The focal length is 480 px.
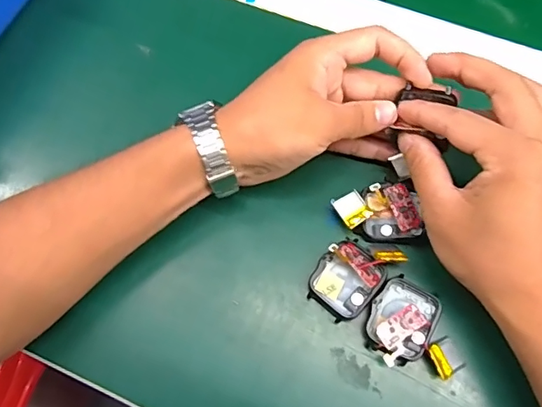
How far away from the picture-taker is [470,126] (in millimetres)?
250

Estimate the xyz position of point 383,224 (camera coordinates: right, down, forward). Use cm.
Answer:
(7.3, 1.4, 31.1)

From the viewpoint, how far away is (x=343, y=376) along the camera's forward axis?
290 millimetres

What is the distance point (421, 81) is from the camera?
0.924 feet

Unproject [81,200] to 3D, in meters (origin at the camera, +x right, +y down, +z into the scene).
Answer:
(-0.106, -0.002, 0.269)

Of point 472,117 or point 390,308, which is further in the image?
point 390,308

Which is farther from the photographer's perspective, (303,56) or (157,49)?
(157,49)

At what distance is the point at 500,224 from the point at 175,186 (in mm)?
176

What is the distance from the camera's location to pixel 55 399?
1058mm

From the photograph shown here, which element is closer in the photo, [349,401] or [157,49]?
[349,401]

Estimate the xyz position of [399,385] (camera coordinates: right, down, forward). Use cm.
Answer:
(7.7, 11.0, 28.7)

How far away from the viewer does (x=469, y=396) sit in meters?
0.285

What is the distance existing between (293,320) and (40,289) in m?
0.150

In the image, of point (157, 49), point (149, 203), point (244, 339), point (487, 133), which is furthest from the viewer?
point (157, 49)

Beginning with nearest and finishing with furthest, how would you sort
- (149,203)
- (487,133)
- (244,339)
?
1. (487,133)
2. (149,203)
3. (244,339)

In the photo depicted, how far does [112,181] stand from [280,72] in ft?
0.376

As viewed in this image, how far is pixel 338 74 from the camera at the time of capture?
289 millimetres

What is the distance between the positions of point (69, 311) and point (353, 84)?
8.87 inches

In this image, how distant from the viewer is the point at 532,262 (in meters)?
0.236

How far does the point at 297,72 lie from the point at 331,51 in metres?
0.024

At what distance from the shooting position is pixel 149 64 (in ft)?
1.210

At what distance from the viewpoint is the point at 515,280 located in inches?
9.33
